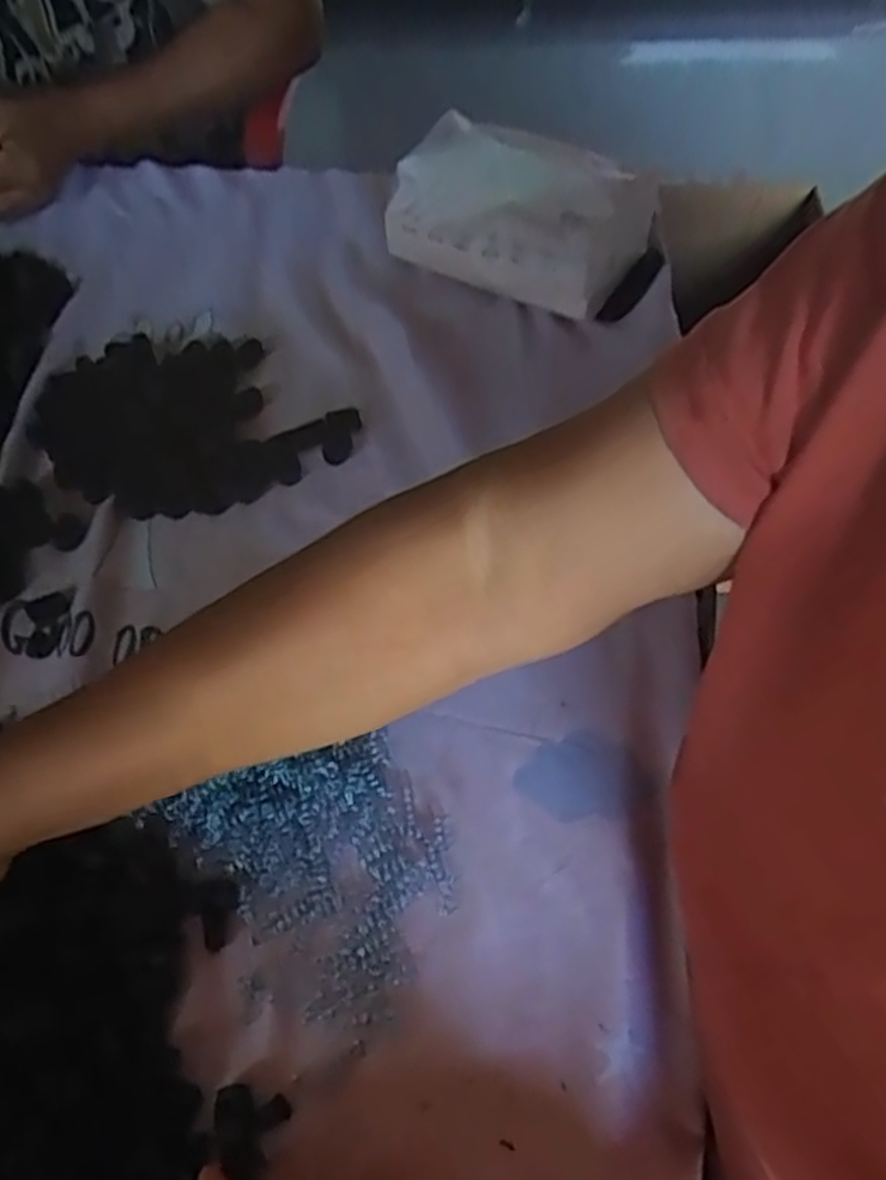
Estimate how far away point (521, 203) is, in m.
0.541
